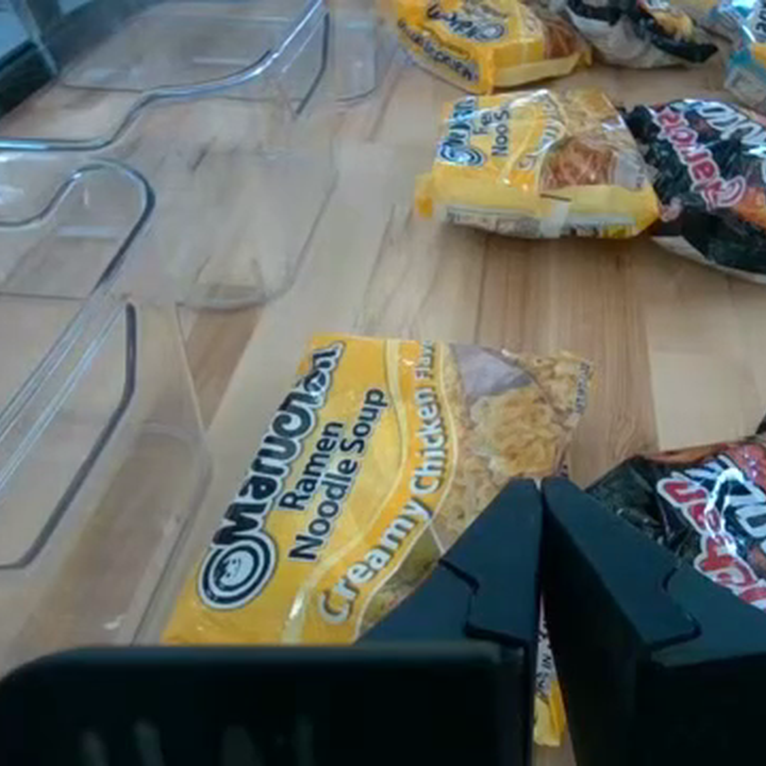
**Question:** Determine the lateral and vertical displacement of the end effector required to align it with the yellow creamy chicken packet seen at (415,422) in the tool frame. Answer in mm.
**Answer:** Left by 29 mm and down by 33 mm.

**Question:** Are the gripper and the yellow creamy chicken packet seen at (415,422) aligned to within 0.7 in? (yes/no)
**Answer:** No.

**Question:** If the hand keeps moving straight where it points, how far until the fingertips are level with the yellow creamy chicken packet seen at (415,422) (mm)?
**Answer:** 115 mm.

